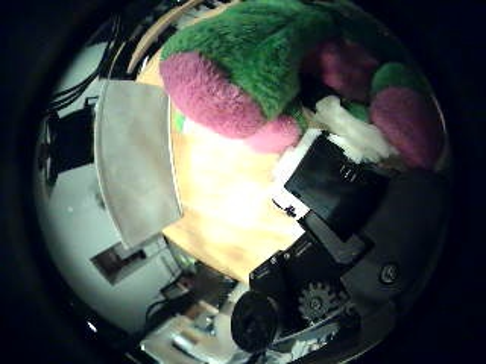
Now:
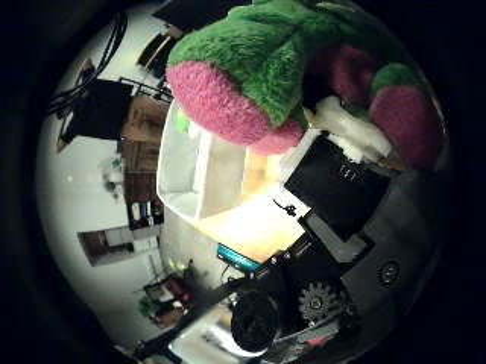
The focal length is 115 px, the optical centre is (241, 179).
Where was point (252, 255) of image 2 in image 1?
[216, 266]
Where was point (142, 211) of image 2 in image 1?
hidden
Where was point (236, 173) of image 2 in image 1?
[157, 185]
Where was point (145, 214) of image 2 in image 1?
hidden
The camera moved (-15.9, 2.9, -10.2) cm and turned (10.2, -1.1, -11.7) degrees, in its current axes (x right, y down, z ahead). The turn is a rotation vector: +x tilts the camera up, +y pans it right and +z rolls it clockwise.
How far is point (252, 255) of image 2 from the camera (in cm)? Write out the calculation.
In image 1: (216, 266)
Lens distortion: too large to triangulate
Depth by eye ≈ 33.4 cm
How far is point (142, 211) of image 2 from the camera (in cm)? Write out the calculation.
In image 1: hidden, so can't triangulate
Depth by eye ≈ 182.4 cm
